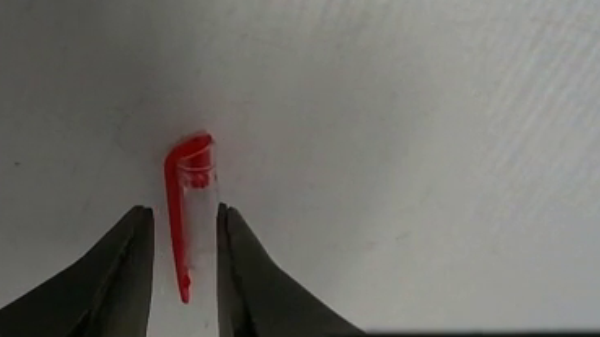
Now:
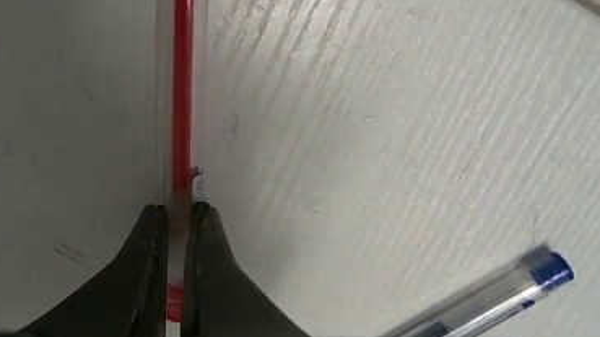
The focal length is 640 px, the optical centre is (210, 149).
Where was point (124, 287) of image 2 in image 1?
on the gripper
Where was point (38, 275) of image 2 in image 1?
out of view
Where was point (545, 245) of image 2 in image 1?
out of view
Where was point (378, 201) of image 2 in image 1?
out of view
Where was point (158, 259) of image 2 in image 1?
on the gripper
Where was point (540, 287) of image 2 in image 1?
out of view
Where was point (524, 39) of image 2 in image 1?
out of view
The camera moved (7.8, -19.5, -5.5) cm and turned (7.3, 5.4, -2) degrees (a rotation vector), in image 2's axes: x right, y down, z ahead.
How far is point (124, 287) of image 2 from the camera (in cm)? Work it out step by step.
Same point in image 1: it moves with the camera, so can't triangulate
Depth by eye ≈ 9.4 cm
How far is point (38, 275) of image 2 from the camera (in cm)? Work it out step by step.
Same point in image 1: out of view, so can't triangulate
Depth by eye ≈ 15.2 cm
